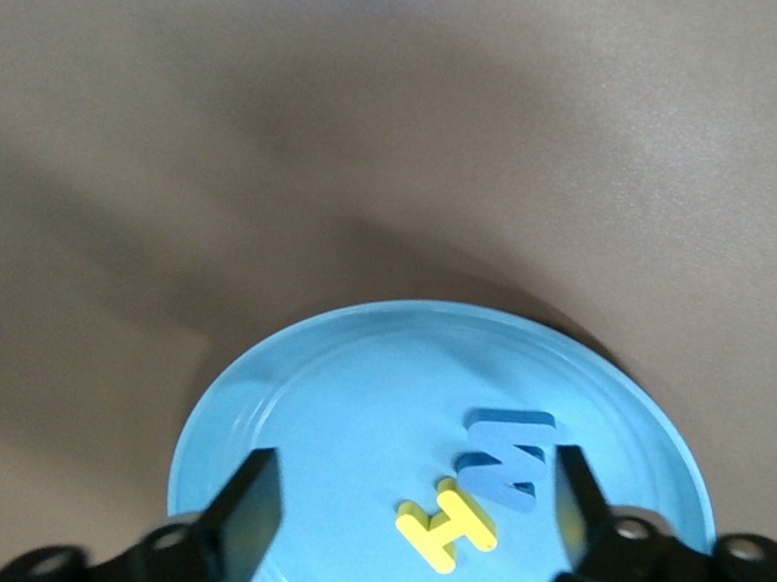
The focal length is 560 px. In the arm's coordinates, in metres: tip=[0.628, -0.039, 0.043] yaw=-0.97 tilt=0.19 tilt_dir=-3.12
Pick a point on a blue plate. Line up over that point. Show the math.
Blue plate: pixel (362, 392)
Spot straight below the gripper: (435, 392)
Gap right in the picture: about -0.027 m
Gap up in the picture: about -0.001 m
Picture right, in the arm's axes = (cos(yaw), sin(yaw)) = (cos(-0.97), sin(-0.97)) = (0.565, -0.825)
Picture up, in the arm's axes = (-sin(yaw), cos(yaw)) = (0.825, 0.565)
Move = gap right * picture right + gap up * picture up = -0.027 * (0.565, -0.825) + (-0.001) * (0.825, 0.565) = (-0.016, 0.022) m
Target = tip + move = (0.628, -0.039) + (-0.016, 0.022) = (0.612, -0.017) m
Length of the move = sqrt((-0.016)^2 + 0.022^2) = 0.027 m
Lined up to begin with (within 0.02 m)? 0.027 >= 0.02, so no
